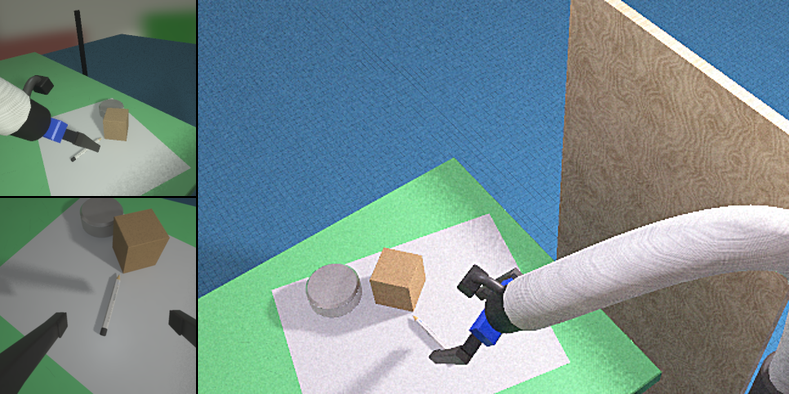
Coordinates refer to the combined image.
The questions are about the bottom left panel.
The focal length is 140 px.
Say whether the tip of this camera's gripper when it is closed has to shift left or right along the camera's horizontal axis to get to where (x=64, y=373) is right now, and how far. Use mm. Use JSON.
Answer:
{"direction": "left", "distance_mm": 67}

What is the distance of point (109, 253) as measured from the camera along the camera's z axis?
277mm

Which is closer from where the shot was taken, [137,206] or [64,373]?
[64,373]

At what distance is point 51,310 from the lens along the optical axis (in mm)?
239

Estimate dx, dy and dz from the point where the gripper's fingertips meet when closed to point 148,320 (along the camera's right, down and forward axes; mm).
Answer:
(59, 14, 72)

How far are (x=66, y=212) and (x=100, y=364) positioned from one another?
319 mm

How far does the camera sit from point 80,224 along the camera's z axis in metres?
0.312

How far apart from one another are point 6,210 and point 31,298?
9.36 inches

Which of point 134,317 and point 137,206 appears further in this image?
point 137,206

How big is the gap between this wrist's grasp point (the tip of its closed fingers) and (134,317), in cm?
8.4

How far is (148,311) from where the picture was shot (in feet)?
0.750

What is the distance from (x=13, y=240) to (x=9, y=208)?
10.1cm

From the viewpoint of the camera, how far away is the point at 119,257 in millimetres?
253

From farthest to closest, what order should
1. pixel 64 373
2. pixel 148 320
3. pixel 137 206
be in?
pixel 137 206, pixel 148 320, pixel 64 373

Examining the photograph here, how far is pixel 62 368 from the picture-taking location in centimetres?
20.5

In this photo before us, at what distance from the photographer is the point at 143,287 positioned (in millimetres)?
245

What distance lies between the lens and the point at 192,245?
0.902 feet

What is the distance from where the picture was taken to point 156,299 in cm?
23.5

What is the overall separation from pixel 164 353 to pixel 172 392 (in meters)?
0.047

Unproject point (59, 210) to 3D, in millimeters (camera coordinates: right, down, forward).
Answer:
(-86, -193, 331)

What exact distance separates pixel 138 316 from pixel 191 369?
101 millimetres

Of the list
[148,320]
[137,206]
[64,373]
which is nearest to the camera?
[64,373]

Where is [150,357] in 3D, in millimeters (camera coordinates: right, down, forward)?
(76, 88, 202)

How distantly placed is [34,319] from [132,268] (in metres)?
0.182

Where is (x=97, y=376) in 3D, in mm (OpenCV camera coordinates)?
(0, 111, 198)

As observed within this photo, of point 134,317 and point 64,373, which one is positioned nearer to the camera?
point 64,373
